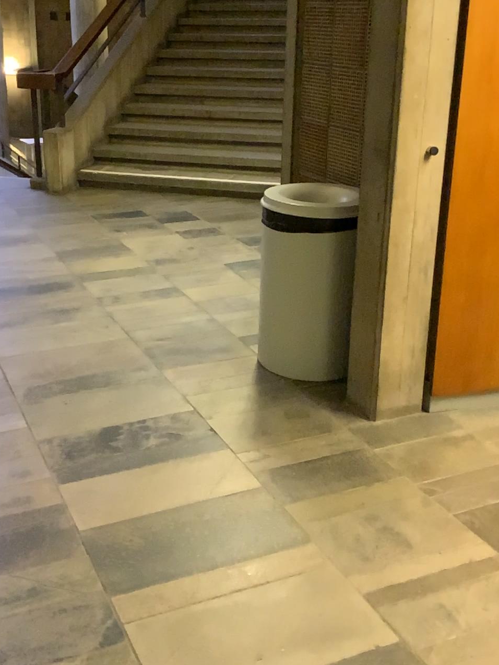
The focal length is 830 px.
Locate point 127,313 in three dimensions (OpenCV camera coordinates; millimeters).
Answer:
(-596, -93, 4015)

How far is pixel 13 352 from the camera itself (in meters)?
3.53

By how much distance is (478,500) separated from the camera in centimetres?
264

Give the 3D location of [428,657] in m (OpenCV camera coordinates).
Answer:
(0.41, 0.75, 2.03)

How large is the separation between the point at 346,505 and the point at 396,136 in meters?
1.19

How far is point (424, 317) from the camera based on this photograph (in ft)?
10.0

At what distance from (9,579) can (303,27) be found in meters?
2.61

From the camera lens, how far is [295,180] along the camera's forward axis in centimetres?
414

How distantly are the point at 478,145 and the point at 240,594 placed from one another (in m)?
1.68

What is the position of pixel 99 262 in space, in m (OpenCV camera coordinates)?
(-0.86, -0.40, 4.73)

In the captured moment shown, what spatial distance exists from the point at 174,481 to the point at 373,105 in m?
1.39

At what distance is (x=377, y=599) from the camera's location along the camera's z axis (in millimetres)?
2209

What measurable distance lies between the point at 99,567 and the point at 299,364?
4.48ft

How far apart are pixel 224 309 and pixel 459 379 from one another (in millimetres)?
1340

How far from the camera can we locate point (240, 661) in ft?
6.51

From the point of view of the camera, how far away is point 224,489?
2.65 meters

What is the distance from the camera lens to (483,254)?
9.89 feet

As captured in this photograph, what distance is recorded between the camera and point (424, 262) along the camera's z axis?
2.96m
